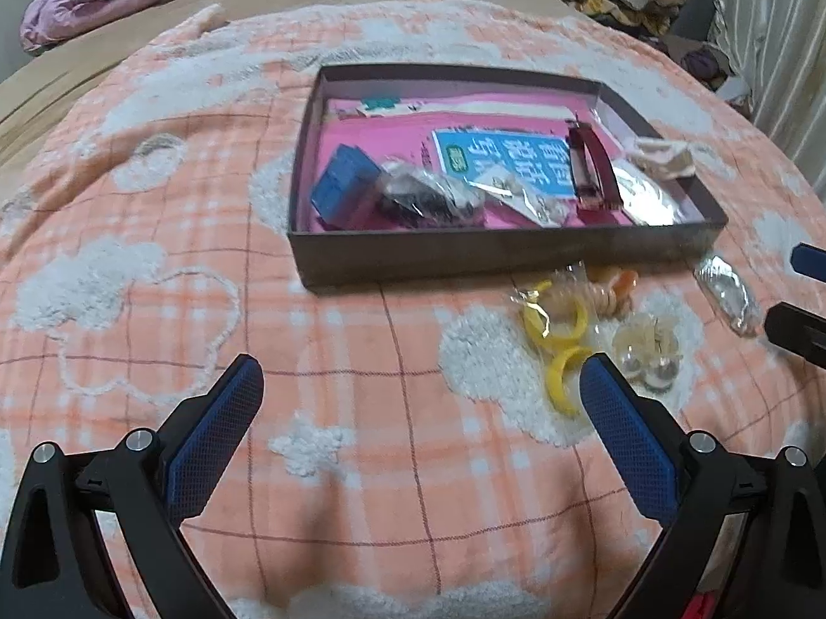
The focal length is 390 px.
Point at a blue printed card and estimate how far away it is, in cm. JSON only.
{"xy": [503, 154], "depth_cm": 30.3}
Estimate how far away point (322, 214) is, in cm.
22.3
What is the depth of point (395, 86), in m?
0.357
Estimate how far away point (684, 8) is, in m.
1.270
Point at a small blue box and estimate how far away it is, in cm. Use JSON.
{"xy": [344, 182], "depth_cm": 21.6}
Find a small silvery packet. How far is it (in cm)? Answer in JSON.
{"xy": [728, 293], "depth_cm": 22.0}
